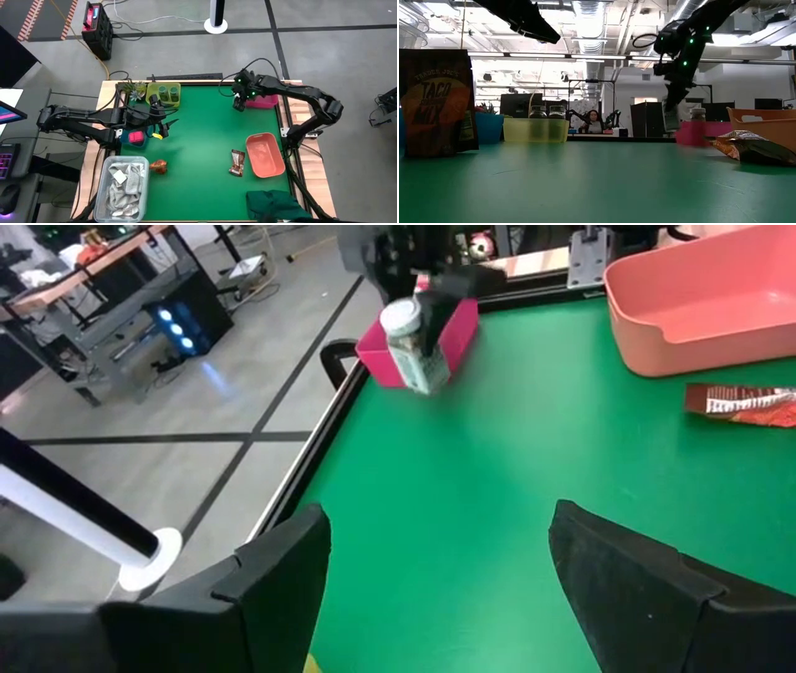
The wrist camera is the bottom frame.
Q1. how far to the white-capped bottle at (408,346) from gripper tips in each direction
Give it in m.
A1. The move is 0.004 meters left, 0.016 meters up and 0.337 meters forward.

